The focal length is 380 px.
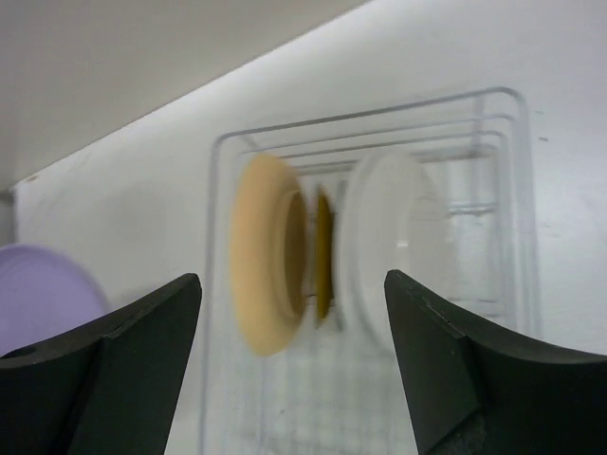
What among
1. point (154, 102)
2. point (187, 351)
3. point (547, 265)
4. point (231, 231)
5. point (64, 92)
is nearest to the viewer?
point (187, 351)

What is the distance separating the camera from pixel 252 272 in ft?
0.980

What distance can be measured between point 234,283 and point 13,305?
273 millimetres

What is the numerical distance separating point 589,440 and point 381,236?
24.5cm

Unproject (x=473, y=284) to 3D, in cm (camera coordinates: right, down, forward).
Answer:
(17.7, 5.7, 39.2)

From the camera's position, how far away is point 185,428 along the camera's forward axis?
51.2cm

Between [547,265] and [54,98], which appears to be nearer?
[547,265]

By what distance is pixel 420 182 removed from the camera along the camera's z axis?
1.112 feet

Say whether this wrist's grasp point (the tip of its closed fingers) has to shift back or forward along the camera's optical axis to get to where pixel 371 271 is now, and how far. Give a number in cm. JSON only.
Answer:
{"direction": "forward", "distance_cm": 12.8}

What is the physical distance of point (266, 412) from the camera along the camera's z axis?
468 millimetres

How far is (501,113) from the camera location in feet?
1.319

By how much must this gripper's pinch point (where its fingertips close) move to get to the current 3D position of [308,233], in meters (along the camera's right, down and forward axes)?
(0.009, -0.016, 0.221)

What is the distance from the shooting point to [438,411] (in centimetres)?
8.9

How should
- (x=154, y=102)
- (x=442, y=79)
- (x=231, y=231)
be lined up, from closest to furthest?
1. (x=231, y=231)
2. (x=442, y=79)
3. (x=154, y=102)

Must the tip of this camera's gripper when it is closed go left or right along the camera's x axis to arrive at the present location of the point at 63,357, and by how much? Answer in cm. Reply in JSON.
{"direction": "left", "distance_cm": 3.9}

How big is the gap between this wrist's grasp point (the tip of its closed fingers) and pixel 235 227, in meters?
0.157

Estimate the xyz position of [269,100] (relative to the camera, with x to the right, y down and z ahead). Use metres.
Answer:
(-0.050, -0.183, 0.525)

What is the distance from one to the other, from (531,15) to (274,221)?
1.192 feet

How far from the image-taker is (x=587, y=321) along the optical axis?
34.9cm

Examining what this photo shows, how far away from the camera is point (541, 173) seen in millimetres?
379

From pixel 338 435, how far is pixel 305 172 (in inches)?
12.60

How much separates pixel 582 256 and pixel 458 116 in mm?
191

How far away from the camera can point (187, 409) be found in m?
0.515

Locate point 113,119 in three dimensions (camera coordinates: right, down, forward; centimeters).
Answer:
(-32.0, -18.4, 62.0)

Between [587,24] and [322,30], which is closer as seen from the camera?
[587,24]

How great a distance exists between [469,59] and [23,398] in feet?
1.593

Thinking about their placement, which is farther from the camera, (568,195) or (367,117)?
(367,117)
